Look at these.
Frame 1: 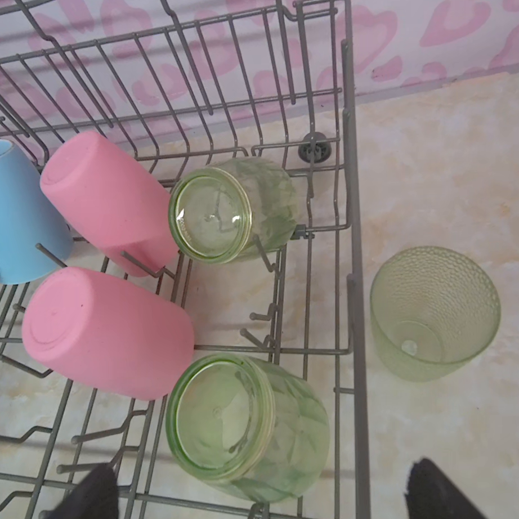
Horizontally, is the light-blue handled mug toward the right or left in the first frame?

Left.

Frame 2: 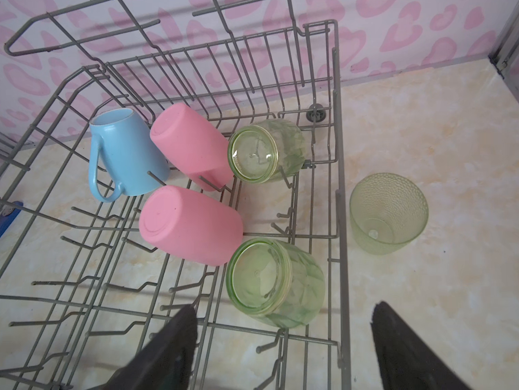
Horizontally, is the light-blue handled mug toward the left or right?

Left.

